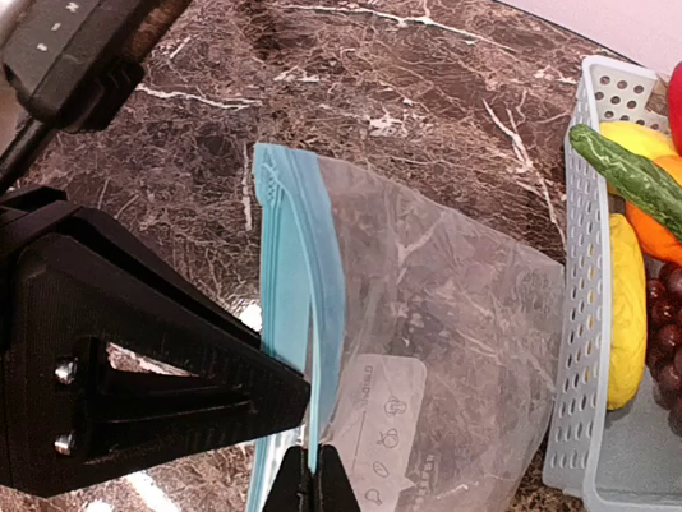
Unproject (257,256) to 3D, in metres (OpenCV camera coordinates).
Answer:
(-0.060, 0.000, 0.310)

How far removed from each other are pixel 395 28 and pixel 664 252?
0.330m

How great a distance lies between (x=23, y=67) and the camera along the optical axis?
0.213ft

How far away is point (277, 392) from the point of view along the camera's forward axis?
0.357ft

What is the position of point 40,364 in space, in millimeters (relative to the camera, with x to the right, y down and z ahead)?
(-60, 22, 71)

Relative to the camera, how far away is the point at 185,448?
0.101 m

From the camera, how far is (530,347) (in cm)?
26.6

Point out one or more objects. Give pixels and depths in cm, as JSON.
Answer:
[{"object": "yellow banana", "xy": [626, 318], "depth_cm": 21.5}]

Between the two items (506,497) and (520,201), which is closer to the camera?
(506,497)

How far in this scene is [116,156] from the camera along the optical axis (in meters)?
0.369

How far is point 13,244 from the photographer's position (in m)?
0.069

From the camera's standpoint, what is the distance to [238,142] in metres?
0.359

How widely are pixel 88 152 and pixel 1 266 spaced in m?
0.382

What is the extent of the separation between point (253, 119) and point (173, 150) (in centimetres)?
7.8

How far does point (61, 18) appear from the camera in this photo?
0.064 meters

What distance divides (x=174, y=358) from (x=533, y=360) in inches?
9.47

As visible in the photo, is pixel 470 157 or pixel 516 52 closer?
pixel 470 157

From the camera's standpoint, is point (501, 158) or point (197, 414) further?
point (501, 158)
